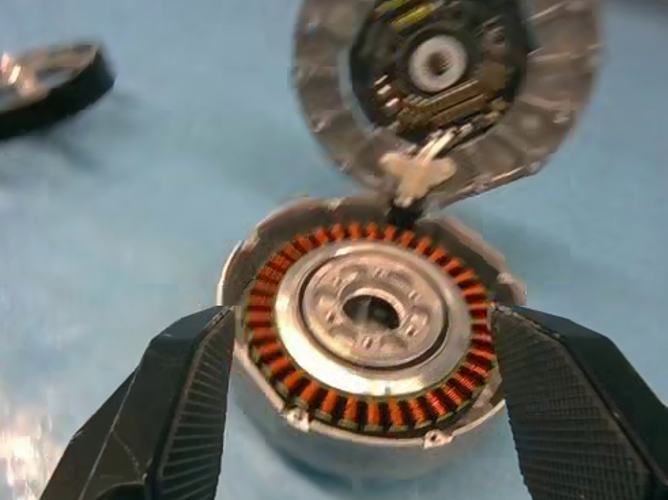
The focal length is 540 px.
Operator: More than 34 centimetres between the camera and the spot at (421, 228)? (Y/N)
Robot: N
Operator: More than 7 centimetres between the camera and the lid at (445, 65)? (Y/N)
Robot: Y
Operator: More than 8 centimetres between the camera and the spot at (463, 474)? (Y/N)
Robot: Y
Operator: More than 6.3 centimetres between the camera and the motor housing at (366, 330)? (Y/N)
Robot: Y
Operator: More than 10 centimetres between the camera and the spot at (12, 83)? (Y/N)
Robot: Y
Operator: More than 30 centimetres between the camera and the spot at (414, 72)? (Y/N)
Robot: N
